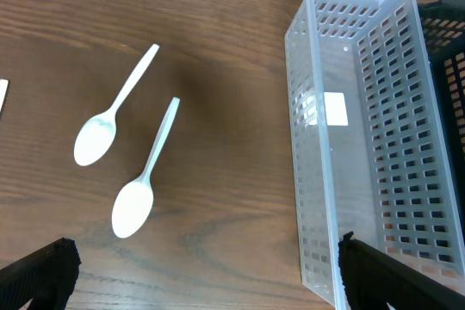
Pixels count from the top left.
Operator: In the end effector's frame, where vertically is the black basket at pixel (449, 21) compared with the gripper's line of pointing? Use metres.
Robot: up 0.071 m
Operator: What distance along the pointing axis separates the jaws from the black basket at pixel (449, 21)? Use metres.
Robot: about 0.312 m
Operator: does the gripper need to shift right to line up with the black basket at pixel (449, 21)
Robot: yes
